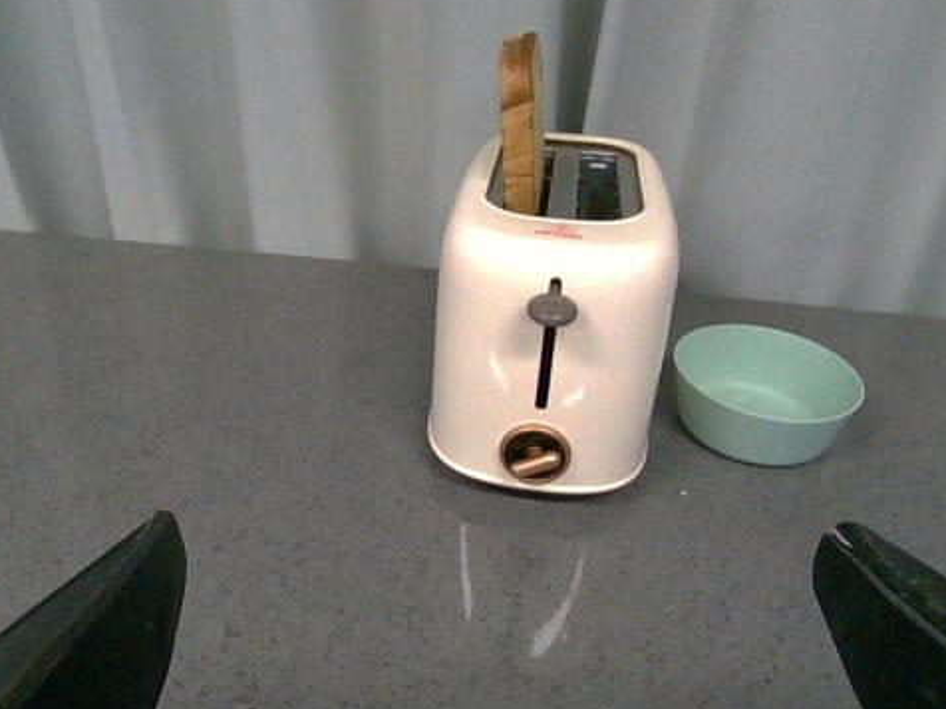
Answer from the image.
Q1. How far away along the pointing direction is the toaster from the gripper fingertips in cm? Just the number.
A1. 26.8

Q2. Compute the lateral displacement of the toaster from the center of the fingertips. [cm] Just the number. Positive means right.
A2. 5.5

